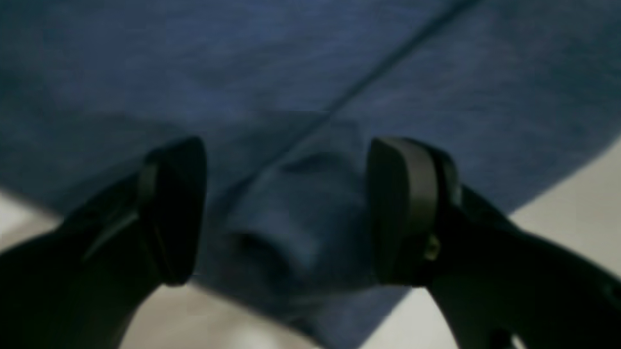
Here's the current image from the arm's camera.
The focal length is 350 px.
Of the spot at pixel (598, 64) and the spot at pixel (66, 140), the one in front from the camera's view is the spot at pixel (66, 140).
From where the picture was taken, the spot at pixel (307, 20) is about 12.1 cm away.
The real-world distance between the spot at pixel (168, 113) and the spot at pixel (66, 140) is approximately 3.5 cm.
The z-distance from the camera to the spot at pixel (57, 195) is 11.0 cm.
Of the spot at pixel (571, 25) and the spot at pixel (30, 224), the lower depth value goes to the spot at pixel (30, 224).
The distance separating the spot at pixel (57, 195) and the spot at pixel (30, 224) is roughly 1.7 cm.
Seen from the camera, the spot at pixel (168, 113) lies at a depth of 11.2 cm.
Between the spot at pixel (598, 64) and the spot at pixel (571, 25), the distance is 2.0 cm.
